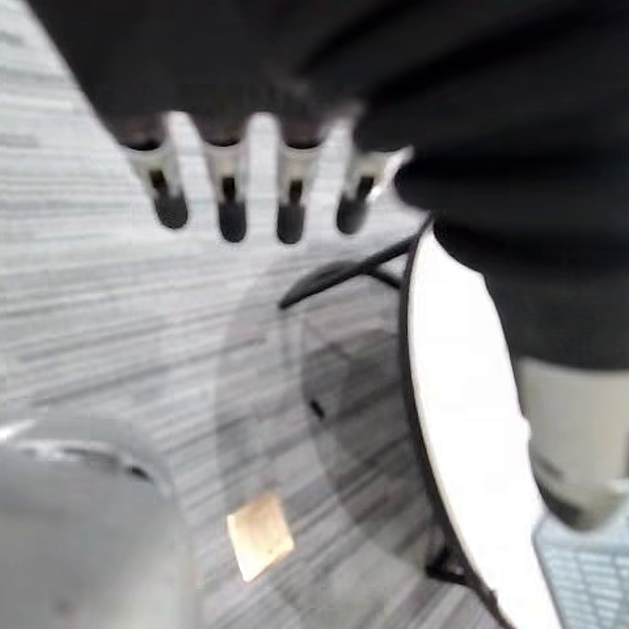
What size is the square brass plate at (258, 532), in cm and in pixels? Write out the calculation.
Physical span: about 10.4 cm
Edges: (249, 503), (269, 565)
Apparent span = sqrt((269 - 249)^2 + (565 - 503)^2) = 65 px
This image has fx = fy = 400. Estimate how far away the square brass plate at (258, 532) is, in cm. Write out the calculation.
Distance from the camera = focal length * physical span / apparent span = 400 * 10.4 / 65 = 64.0 cm
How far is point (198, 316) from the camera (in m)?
0.696
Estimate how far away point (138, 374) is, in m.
0.602
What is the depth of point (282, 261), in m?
0.864
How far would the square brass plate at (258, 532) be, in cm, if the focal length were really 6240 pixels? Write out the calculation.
Distance from the camera = focal length * physical span / apparent span = 6240 * 10.4 / 65 = 998.4 cm
